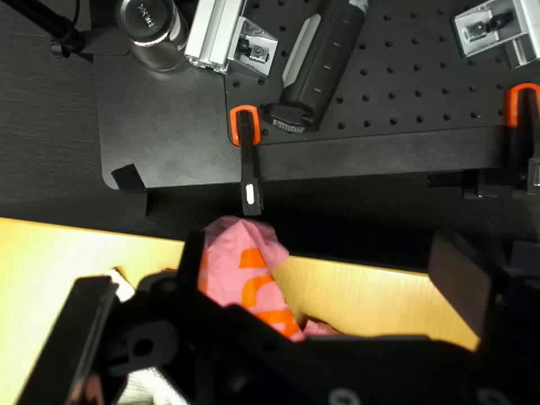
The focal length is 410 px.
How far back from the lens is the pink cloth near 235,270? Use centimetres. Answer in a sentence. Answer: Its depth is about 41.9 centimetres.
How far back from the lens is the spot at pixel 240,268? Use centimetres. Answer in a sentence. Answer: Its depth is about 41.9 centimetres.
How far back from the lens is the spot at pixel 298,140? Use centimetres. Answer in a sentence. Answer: Its depth is about 44.6 centimetres.
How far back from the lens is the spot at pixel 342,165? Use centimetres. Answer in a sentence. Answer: Its depth is about 44.8 centimetres.
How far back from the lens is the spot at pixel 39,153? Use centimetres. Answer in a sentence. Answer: Its depth is about 120.3 centimetres.
